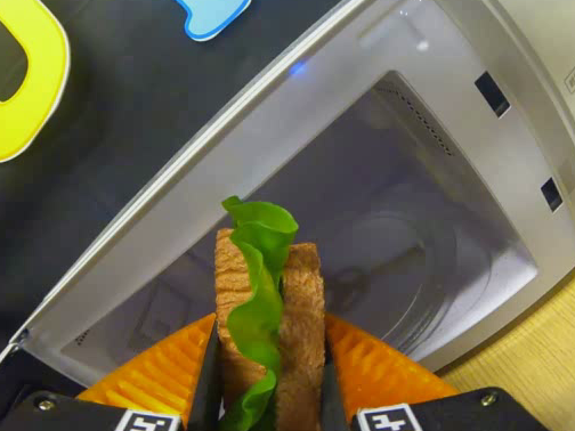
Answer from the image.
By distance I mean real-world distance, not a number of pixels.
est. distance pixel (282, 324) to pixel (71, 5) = 553 mm.
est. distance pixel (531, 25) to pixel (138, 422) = 179 mm.
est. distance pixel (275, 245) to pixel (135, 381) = 70 mm.
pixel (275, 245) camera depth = 127 mm.
